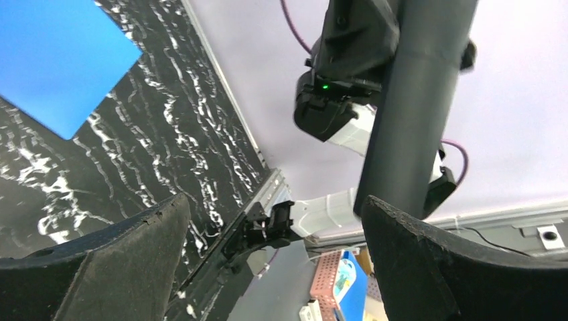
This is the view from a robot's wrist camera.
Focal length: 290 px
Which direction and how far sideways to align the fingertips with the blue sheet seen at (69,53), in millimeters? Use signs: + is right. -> -307
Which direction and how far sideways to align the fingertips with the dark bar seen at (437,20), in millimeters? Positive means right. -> +87
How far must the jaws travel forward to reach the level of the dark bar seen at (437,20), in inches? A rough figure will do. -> 3
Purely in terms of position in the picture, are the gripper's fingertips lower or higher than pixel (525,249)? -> higher
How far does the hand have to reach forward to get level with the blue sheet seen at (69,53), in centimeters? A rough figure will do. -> 31
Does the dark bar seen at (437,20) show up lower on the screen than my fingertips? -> no
